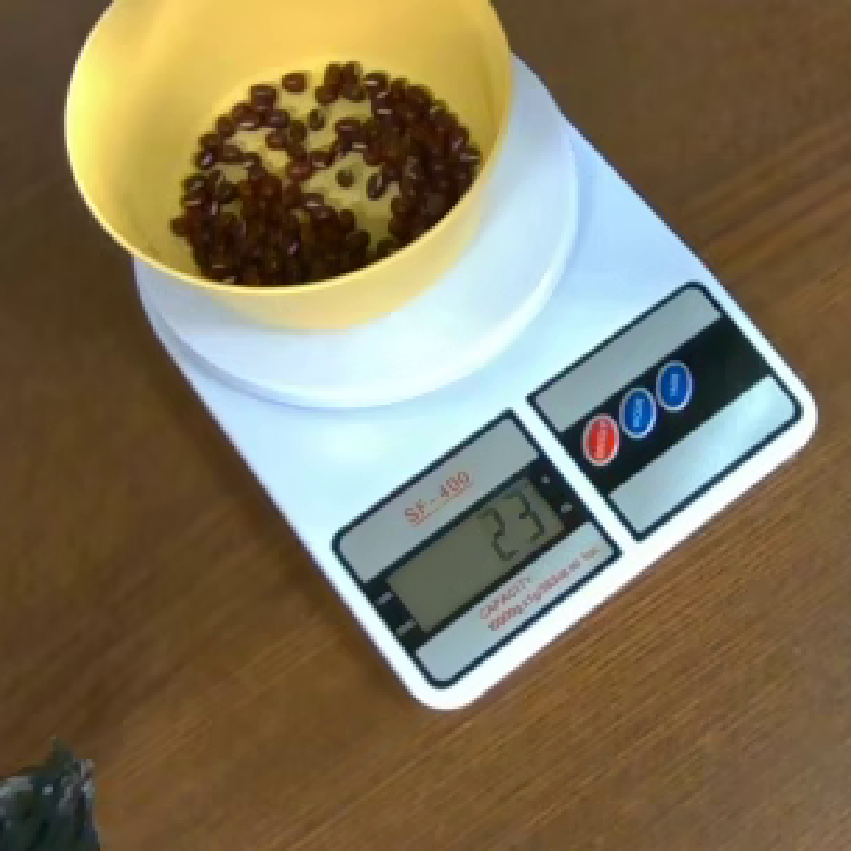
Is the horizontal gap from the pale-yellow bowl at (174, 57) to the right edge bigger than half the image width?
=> Yes.
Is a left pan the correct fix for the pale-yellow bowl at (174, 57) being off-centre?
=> Yes.
